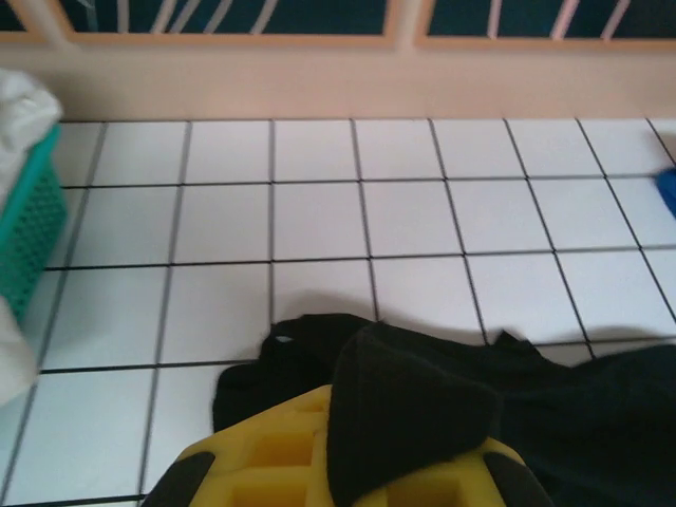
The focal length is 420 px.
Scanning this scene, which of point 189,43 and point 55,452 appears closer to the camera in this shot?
point 55,452

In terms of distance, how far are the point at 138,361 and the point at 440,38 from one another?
17.07 inches

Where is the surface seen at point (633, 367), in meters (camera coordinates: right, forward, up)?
(0.269, 0.374, -0.100)

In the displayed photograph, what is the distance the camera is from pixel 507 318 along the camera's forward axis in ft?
1.32

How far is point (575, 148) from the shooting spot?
0.52 m

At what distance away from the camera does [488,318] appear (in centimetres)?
40.2

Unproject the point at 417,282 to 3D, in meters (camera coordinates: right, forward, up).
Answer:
(0.081, 0.417, -0.026)

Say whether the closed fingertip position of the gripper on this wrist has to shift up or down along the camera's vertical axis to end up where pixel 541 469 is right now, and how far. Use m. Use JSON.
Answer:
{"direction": "down", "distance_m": 0.133}

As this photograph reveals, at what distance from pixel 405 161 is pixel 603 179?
24.1 cm

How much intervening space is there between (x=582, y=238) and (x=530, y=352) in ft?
0.52

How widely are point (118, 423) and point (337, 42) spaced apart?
41.1 centimetres

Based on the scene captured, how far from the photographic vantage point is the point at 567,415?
34.9 centimetres

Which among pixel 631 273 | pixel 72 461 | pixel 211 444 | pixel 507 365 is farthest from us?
pixel 631 273

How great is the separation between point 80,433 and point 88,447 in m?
0.01

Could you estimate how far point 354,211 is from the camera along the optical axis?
0.46m

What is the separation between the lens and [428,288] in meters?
0.41

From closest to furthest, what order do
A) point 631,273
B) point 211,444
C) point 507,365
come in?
1. point 211,444
2. point 507,365
3. point 631,273

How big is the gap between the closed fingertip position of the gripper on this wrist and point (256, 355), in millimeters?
293

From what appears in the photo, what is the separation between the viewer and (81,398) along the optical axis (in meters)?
0.35

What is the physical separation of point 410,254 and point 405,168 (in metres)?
0.12

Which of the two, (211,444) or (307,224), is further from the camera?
(307,224)

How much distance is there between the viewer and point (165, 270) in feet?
1.34

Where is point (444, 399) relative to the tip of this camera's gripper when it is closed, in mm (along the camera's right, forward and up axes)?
(18, -18, 8)

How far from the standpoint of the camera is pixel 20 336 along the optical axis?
28.9 cm

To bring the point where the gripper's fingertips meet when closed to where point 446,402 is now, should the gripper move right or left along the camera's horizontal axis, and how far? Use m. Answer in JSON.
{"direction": "right", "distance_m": 0.018}

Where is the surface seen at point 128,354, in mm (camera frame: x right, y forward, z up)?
(-183, 367, -87)

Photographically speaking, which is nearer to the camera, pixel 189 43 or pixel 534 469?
pixel 534 469
